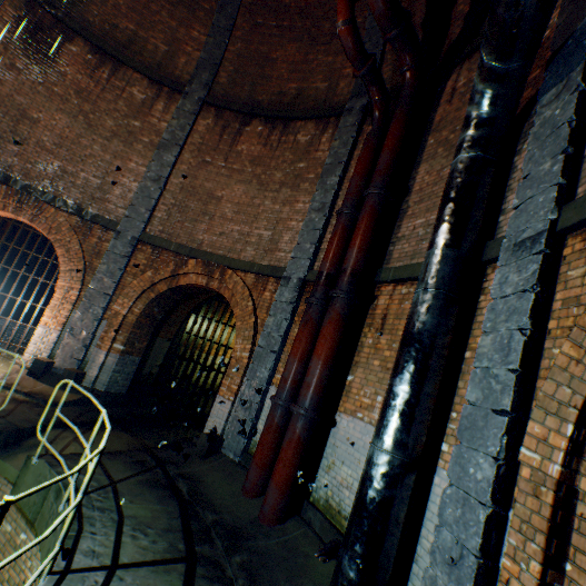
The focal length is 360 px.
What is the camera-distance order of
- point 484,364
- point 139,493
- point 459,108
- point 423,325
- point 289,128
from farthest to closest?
point 289,128
point 459,108
point 139,493
point 423,325
point 484,364

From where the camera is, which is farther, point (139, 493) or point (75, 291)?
point (75, 291)

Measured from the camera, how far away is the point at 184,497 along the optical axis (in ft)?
19.7

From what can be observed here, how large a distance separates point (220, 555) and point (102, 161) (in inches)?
418

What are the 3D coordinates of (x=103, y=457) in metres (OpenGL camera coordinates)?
(-3.52, -3.06, -6.56)

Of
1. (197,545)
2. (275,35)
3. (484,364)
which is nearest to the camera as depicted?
(484,364)

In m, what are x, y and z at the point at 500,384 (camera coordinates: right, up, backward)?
(1.91, -0.84, -3.29)

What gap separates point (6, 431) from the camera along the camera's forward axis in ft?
20.7

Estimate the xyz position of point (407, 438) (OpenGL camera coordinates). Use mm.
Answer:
(1285, -1638, -4007)

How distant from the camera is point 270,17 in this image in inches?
452

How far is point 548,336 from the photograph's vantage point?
3199 mm

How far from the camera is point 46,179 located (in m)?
10.0

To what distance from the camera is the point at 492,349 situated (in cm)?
359

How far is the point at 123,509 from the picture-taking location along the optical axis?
16.3 ft

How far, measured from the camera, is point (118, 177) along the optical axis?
35.1 ft

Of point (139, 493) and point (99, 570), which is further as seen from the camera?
point (139, 493)

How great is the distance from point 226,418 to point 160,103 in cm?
981

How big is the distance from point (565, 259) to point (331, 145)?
730cm

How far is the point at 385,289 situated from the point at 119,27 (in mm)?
11708

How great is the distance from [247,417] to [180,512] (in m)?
2.44

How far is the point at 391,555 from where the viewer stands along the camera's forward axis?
3768 mm

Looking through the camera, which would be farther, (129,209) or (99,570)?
(129,209)

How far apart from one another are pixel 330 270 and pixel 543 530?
5.30 meters
